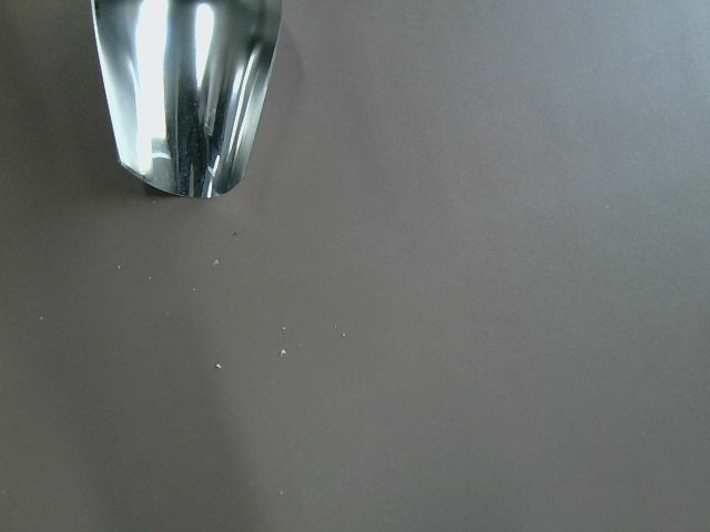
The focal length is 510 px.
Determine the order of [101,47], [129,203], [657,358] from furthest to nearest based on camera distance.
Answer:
[657,358]
[129,203]
[101,47]

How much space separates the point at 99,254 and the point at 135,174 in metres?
0.057

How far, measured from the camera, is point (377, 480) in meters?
0.319

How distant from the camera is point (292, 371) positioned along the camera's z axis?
31.2cm

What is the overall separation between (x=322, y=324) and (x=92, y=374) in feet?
0.455

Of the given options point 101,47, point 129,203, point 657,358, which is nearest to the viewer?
point 101,47

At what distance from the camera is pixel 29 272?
299 millimetres

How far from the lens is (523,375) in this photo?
0.323 m

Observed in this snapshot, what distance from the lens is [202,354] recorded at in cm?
30.8

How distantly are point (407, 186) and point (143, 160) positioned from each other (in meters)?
0.151

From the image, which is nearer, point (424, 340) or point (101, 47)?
point (101, 47)

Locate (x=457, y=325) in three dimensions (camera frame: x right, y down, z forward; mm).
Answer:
(63, 38, 319)

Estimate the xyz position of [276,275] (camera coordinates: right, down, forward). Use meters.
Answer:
(-0.048, 0.007, 0.310)

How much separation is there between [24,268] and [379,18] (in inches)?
10.11

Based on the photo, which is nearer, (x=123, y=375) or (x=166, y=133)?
(x=166, y=133)

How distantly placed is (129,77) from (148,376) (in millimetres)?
170

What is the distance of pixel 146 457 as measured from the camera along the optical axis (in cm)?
30.8

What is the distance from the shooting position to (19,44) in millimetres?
294

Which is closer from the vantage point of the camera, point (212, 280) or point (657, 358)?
point (212, 280)

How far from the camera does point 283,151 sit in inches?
12.09

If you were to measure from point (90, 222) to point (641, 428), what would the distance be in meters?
0.365

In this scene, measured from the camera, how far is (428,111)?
31.2 cm

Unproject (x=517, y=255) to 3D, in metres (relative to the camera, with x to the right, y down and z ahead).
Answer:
(0.100, -0.006, 0.320)
